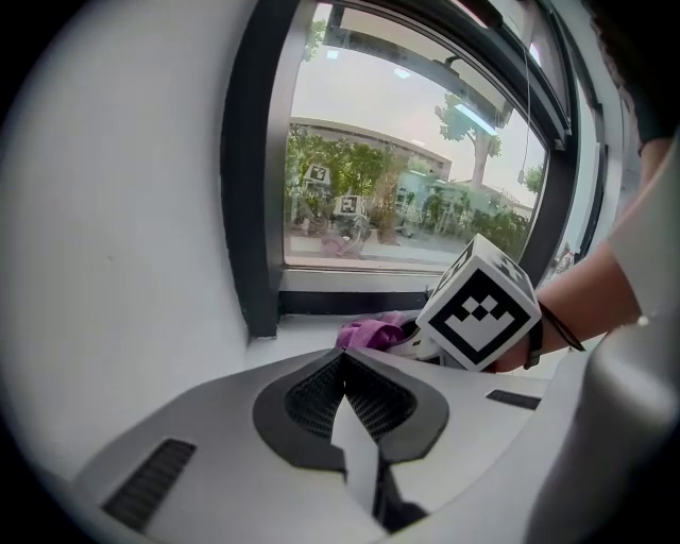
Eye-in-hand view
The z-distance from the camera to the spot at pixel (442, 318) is 9.4 centimeters.
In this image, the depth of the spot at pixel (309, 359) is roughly 8.7 centimeters.
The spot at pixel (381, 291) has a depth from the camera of 28.3 centimeters.
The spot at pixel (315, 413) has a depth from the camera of 6.7 centimeters.
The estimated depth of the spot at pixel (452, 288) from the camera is 8.8 centimeters.
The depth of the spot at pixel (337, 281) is 29.5 centimeters.
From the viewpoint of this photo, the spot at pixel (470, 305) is 8.2 centimeters away.
